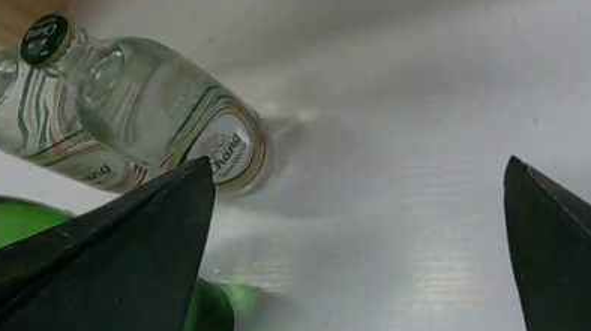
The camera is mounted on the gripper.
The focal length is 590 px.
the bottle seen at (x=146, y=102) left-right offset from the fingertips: 4 in left
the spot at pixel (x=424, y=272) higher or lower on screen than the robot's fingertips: lower
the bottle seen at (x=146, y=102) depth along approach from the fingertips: 4 in
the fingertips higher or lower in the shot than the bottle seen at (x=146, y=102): lower
